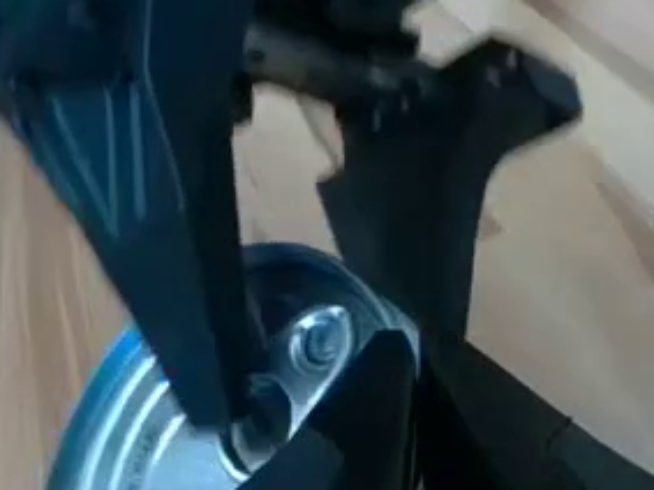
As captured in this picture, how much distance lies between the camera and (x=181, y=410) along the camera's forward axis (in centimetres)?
12.5

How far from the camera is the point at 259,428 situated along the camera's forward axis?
0.13 metres

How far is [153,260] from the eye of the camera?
4.91 inches

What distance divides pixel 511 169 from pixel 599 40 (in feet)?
0.35

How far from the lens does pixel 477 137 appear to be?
17.5cm

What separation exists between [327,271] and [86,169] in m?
0.05

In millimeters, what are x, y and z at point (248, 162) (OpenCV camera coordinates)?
(-33, -34, 316)

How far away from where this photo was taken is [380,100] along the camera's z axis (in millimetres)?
187

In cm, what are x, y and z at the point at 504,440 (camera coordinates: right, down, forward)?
(1.7, 1.9, 7.1)

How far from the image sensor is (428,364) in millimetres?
91

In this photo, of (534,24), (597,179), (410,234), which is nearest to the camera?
(410,234)

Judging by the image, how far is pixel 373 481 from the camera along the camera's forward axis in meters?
0.06

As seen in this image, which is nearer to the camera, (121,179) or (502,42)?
(121,179)

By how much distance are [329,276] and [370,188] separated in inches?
2.29

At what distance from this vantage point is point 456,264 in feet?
0.55

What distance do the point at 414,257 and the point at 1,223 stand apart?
207 mm

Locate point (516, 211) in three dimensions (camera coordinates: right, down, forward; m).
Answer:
(0.068, -0.012, 0.267)

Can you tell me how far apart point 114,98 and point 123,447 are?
0.06 meters

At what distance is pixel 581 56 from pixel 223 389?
0.27 m

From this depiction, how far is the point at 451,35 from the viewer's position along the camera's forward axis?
36.8 cm

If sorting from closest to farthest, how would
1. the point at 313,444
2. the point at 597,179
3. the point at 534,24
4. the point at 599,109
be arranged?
1. the point at 313,444
2. the point at 597,179
3. the point at 599,109
4. the point at 534,24

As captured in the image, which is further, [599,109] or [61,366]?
[599,109]

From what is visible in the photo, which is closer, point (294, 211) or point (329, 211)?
point (329, 211)
